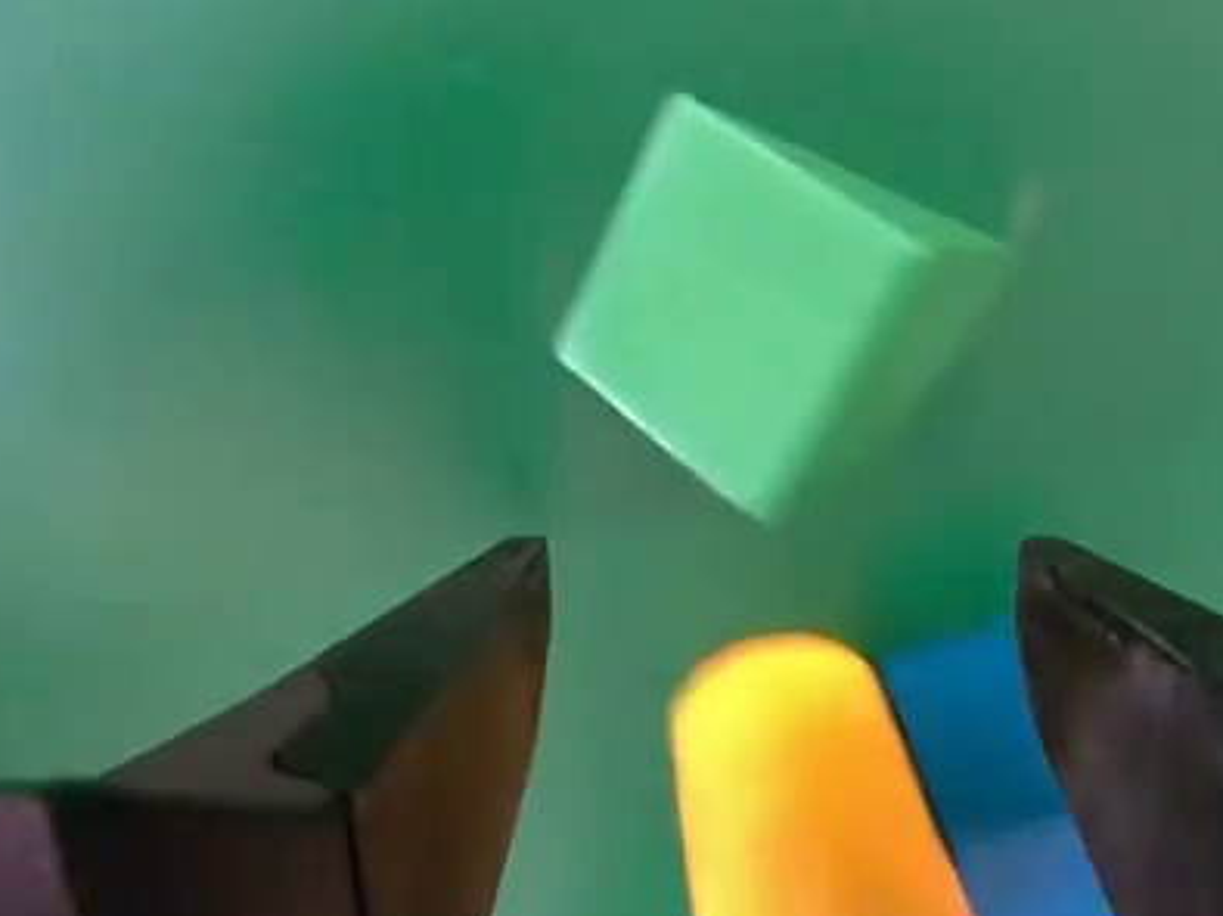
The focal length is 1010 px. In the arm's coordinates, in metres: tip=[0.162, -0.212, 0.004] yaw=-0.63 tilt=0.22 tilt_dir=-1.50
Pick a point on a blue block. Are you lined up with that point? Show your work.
Blue block: pixel (954, 681)
Spot straight below the gripper: (761, 490)
Gap right in the image ≈ 0.023 m
Gap up in the image ≈ -0.021 m
Image right, in the arm's axes = (cos(yaw), sin(yaw)) = (cos(-0.63), sin(-0.63)) = (0.808, -0.589)
Image up, in the arm's axes = (-sin(yaw), cos(yaw)) = (0.589, 0.808)
Move = gap right × image right + gap up × image up = 0.023 × (0.808, -0.589) + (-0.021) × (0.589, 0.808) = (0.006, -0.031) m
Target = tip + move = (0.162, -0.212) + (0.006, -0.031) = (0.168, -0.243) m
Distance to move = √(0.006² + (-0.031)²) = 0.032 m
Lined up (within 0.02 m)? 0.032 ≥ 0.02, so no
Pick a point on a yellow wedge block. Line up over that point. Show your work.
Yellow wedge block: pixel (824, 880)
Spot straight below the gripper: (761, 490)
Gap right in the image ≈ -0.002 m
Gap up in the image ≈ -0.016 m
Image right, in the arm's axes = (cos(yaw), sin(yaw)) = (cos(-0.63), sin(-0.63)) = (0.808, -0.589)
Image up, in the arm's axes = (-sin(yaw), cos(yaw)) = (0.589, 0.808)
Move = gap right × image right + gap up × image up = -0.002 × (0.808, -0.589) + (-0.016) × (0.589, 0.808) = (-0.011, -0.012) m
Target = tip + move = (0.162, -0.212) + (-0.011, -0.012) = (0.151, -0.224) m
Distance to move = √((-0.011)² + (-0.012)²) = 0.016 m
Lined up to begin with (within 0.02 m)? 0.016 < 0.02, so yes
